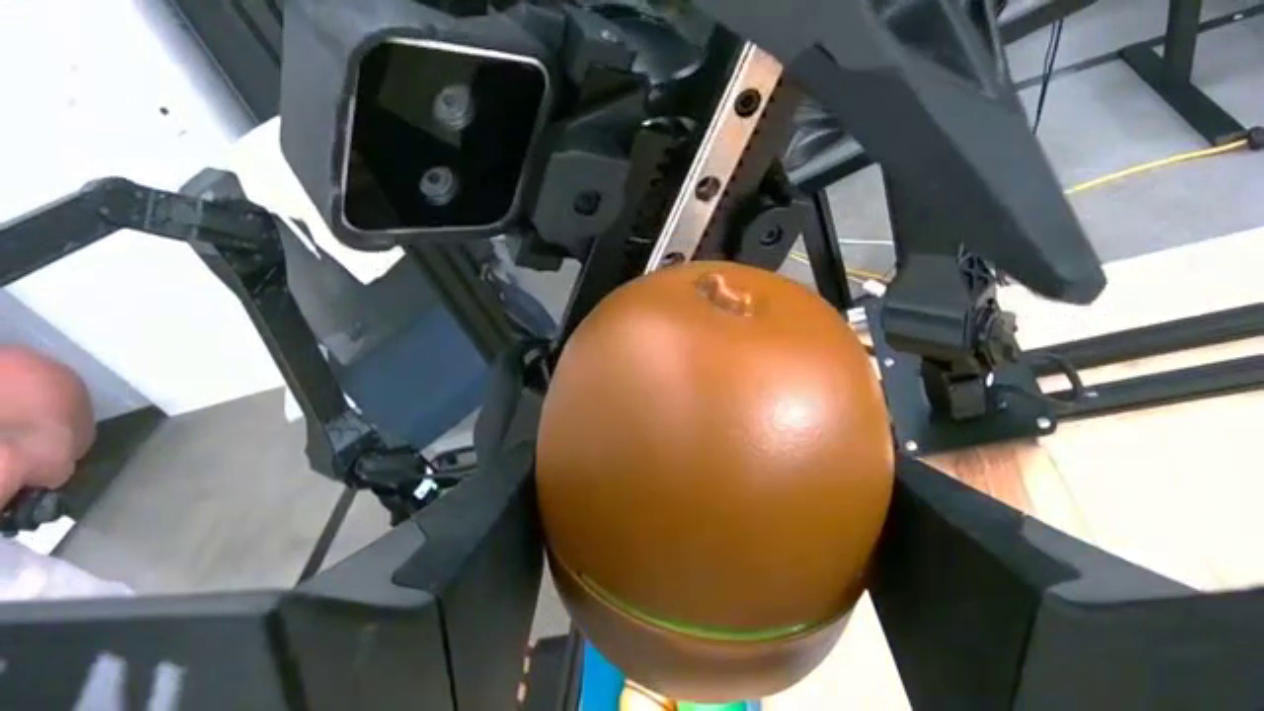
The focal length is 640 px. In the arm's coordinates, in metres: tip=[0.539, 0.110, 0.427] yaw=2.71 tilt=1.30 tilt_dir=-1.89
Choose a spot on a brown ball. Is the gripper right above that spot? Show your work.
Brown ball: at (717, 457)
Spot straight below the gripper: (705, 464)
Gap right in the picture ≈ 0.008 m
Gap up in the picture ≈ -0.025 m
Picture right, in the arm's axes = (cos(yaw), sin(yaw)) = (cos(2.71), sin(2.71)) = (-0.908, 0.418)
Picture up, in the arm's axes = (-sin(yaw), cos(yaw)) = (-0.418, -0.908)
Move = gap right × picture right + gap up × picture up = 0.008 × (-0.908, 0.418) + (-0.025) × (-0.418, -0.908) = (0.003, 0.026) m
Goal = tip + move = (0.539, 0.110) + (0.003, 0.026) = (0.542, 0.136) m
Length of the move = √(0.003² + 0.026²) = 0.026 m
Lined up (within 0.02 m)? 0.026 ≥ 0.02, so no
